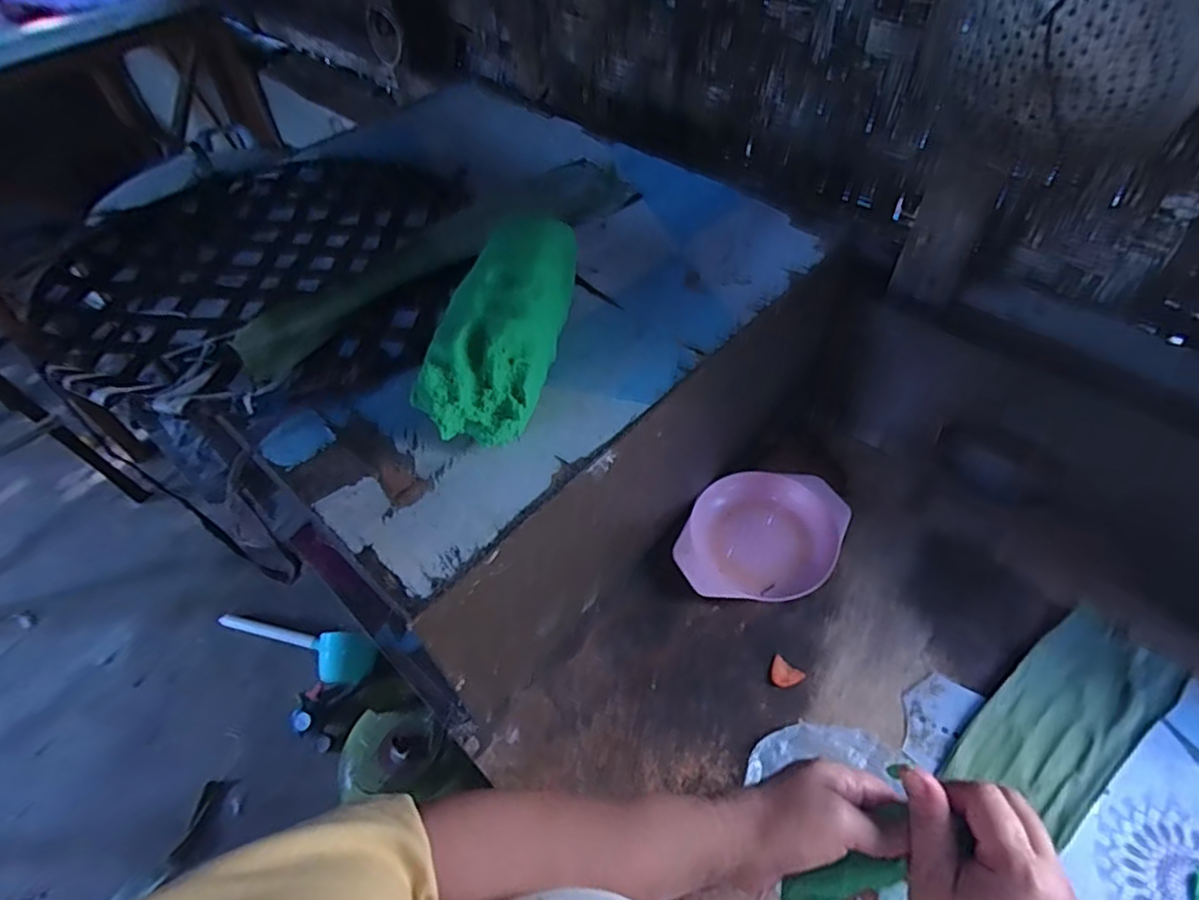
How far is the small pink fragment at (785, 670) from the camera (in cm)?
55.9
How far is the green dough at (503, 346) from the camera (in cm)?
44.6
